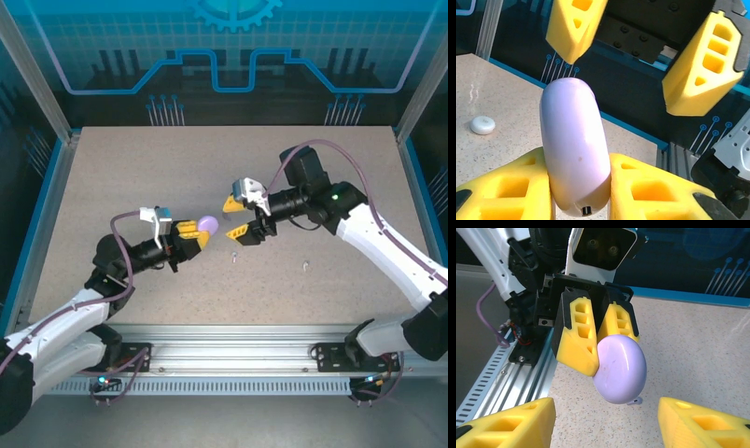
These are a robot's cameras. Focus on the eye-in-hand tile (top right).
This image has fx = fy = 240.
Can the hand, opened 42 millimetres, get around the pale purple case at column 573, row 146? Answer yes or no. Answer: yes
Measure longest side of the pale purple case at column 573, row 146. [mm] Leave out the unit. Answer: 42
